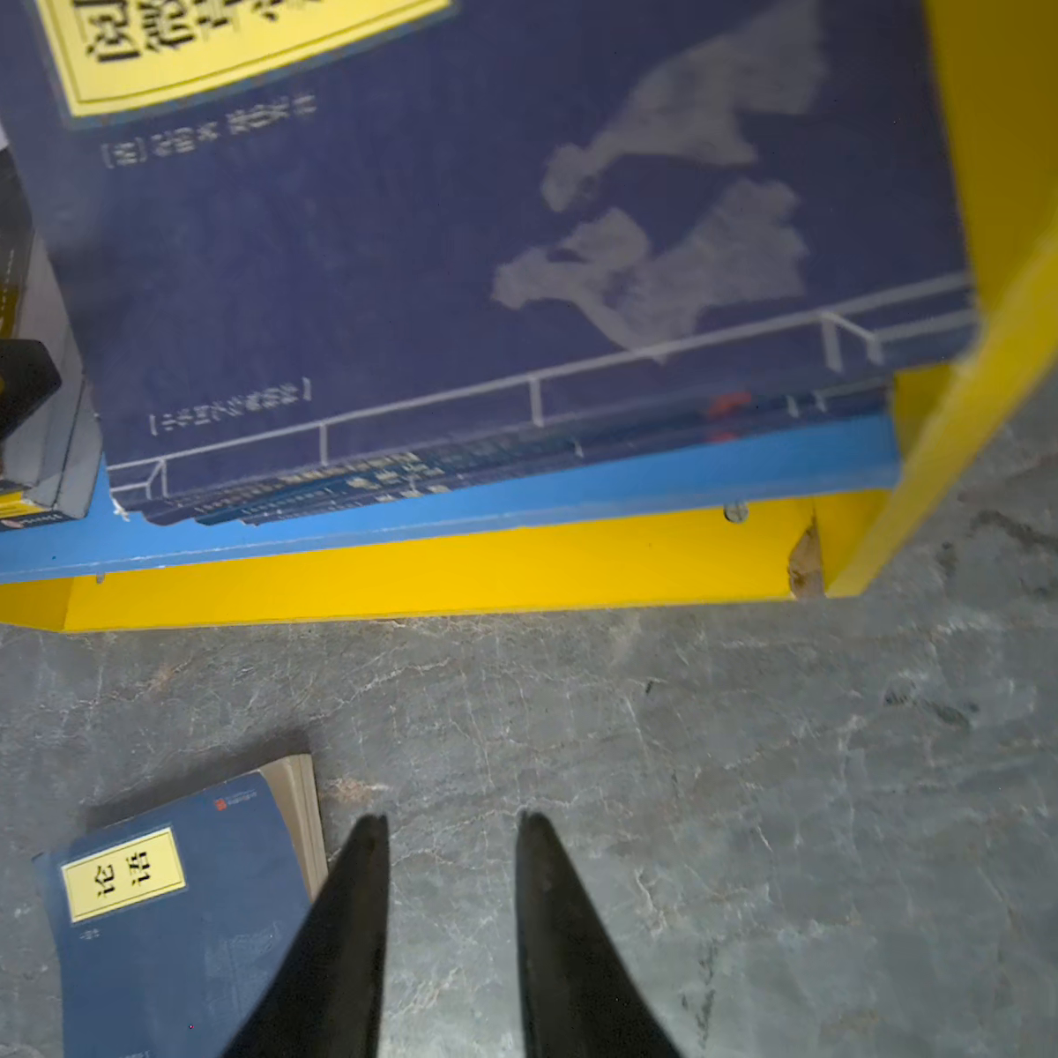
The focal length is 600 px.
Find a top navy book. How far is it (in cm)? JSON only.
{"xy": [397, 222], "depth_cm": 12.7}
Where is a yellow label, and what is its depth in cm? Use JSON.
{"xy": [137, 53], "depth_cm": 13.9}
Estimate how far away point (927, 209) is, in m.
0.091
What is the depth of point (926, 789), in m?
0.222
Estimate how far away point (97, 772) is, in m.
0.400
